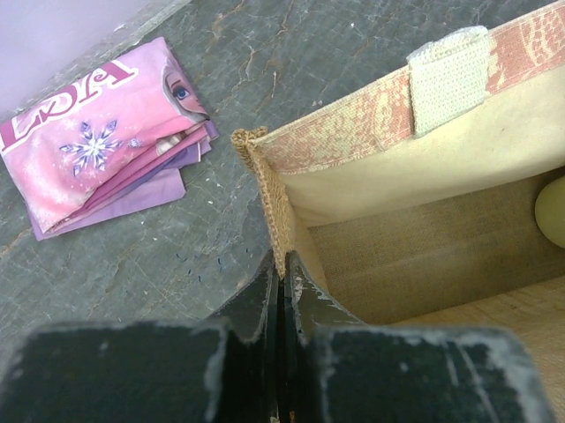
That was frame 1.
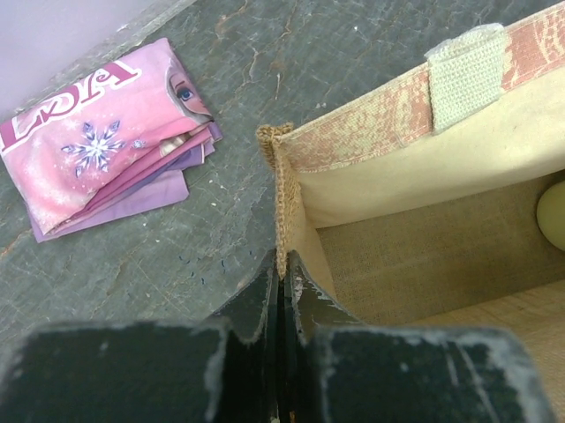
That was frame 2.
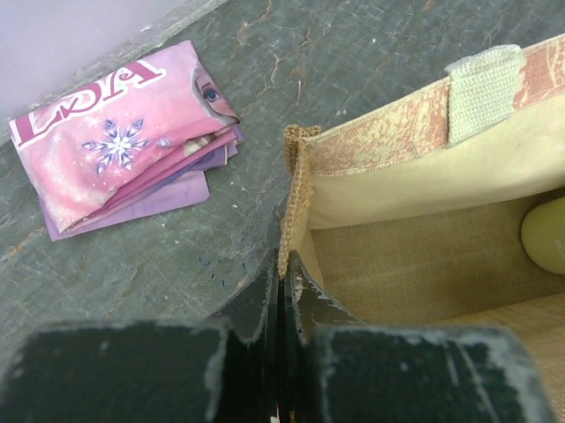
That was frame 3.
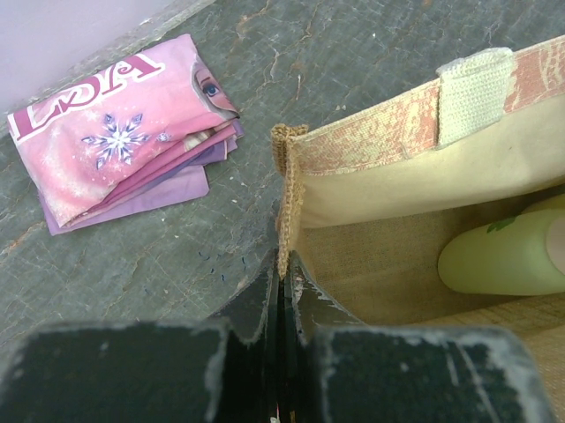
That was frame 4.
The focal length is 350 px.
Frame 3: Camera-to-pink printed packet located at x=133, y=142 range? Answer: 0.352 metres.
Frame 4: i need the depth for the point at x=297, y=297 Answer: 0.093 metres.
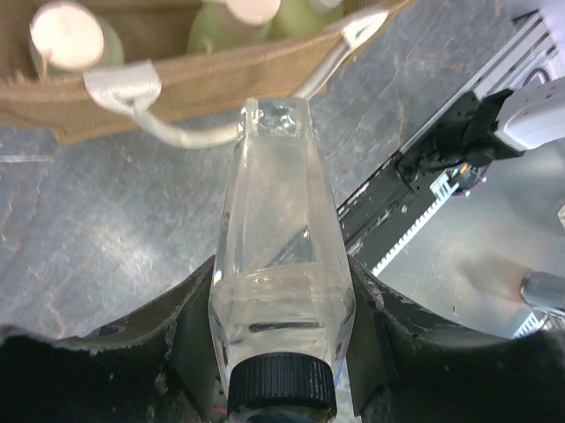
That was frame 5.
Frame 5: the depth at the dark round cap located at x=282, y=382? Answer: 0.095 metres.
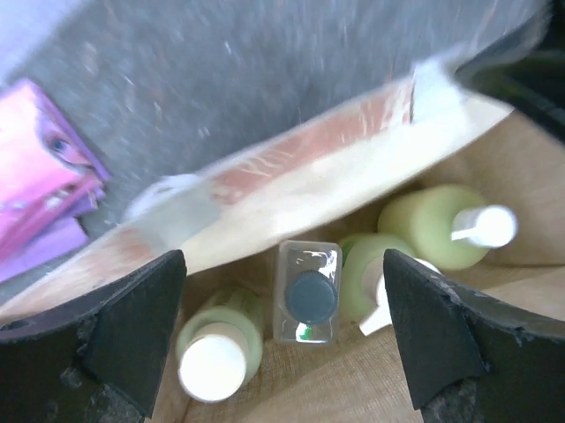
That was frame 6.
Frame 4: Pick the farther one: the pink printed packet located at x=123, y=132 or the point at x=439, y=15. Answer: The point at x=439, y=15.
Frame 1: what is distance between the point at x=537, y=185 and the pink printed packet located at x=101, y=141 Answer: 0.465 metres.
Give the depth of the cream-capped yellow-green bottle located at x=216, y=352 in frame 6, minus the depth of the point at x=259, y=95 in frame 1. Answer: -0.159 metres.
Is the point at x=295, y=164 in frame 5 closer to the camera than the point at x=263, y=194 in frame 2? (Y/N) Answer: Y.
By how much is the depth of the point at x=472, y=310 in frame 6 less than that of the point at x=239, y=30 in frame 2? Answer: 0.336 metres.
